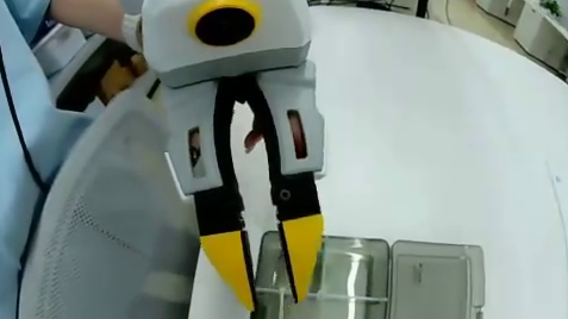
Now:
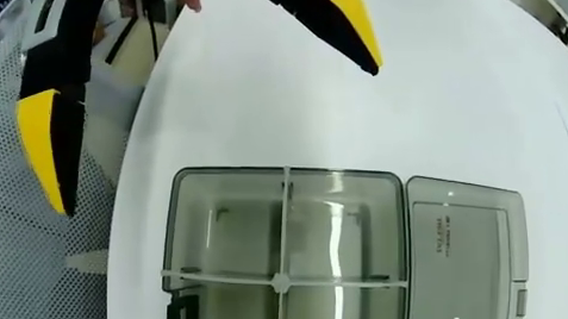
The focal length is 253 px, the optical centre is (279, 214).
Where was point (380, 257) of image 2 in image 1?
[377, 286]
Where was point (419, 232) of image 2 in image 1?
[401, 272]
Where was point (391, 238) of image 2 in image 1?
[383, 275]
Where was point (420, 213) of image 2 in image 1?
[402, 261]
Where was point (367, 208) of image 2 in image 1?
[372, 258]
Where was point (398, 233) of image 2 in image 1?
[386, 273]
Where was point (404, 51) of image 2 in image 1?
[410, 137]
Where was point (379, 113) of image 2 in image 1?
[386, 192]
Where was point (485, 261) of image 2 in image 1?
[449, 292]
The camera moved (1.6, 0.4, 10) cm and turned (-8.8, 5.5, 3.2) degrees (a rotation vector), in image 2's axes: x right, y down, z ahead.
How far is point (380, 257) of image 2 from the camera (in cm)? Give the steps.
In image 1: (377, 286)
Lens distortion: too large to triangulate
Estimated depth ≈ 13.4 cm
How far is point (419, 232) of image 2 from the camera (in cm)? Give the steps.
In image 1: (401, 272)
Lens distortion: too large to triangulate
Estimated depth ≈ 12.5 cm
